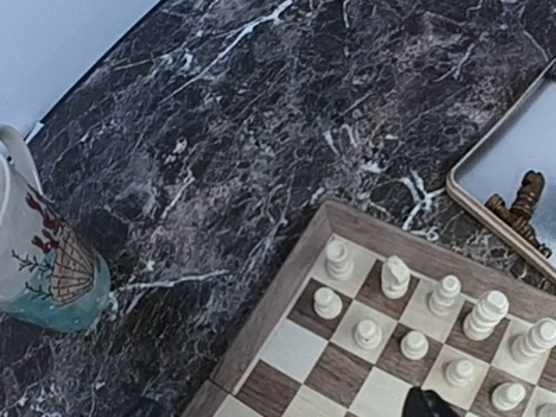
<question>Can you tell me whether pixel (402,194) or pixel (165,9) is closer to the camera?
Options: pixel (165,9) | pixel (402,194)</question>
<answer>pixel (402,194)</answer>
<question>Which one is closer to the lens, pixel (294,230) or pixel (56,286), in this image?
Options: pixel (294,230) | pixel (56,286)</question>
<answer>pixel (56,286)</answer>
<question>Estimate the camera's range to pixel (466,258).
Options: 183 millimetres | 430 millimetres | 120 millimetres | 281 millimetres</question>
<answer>281 millimetres</answer>
